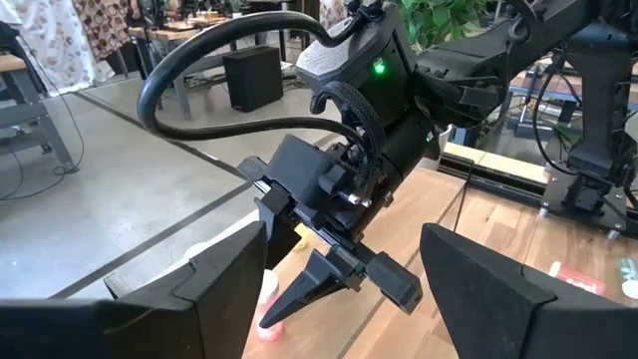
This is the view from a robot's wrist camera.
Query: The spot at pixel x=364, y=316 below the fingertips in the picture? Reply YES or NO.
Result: YES
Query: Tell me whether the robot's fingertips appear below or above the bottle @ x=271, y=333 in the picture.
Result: above
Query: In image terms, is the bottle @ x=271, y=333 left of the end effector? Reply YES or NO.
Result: YES
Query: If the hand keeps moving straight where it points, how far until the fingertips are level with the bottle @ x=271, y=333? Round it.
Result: 4 inches
